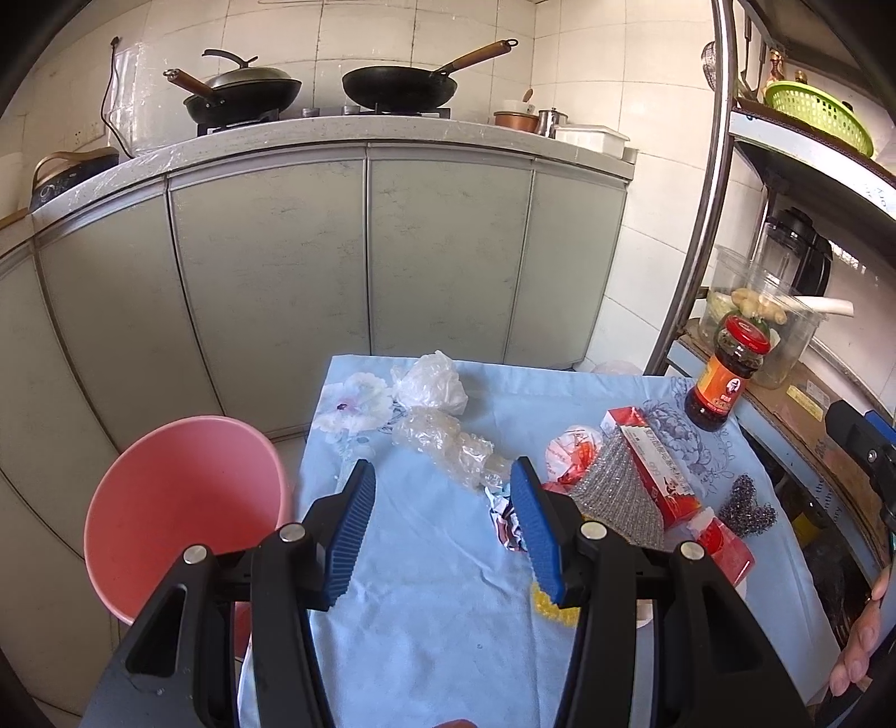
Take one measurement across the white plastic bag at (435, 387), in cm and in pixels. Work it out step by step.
True size: about 5.9 cm
Edges: (398, 402), (459, 378)
Apparent size = sqrt((459 - 398)^2 + (402 - 378)^2) = 66 px
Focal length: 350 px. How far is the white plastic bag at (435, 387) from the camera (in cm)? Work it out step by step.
Distance = focal length * true size / apparent size = 350 * 5.9 / 66 = 31.3 cm
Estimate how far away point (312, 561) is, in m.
0.07
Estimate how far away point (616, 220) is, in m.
0.89
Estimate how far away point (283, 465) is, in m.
0.26
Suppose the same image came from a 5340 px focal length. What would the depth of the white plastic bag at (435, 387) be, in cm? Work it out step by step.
Distance = focal length * true size / apparent size = 5340 * 5.9 / 66 = 477.4 cm
